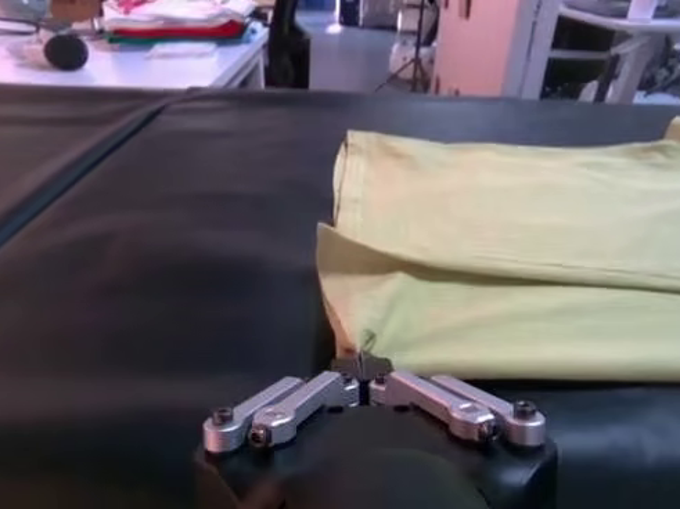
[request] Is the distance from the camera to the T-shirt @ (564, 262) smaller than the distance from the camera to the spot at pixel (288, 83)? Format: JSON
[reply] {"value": true}
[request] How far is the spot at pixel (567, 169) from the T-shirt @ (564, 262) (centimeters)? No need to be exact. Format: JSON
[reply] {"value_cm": 16}
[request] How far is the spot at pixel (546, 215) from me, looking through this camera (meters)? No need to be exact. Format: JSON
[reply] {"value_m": 0.37}
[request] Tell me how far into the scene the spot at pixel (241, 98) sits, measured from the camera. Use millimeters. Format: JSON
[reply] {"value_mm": 620}
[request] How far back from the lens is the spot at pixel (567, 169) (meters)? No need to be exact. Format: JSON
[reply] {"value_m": 0.44}
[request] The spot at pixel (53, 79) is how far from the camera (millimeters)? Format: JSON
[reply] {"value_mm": 709}
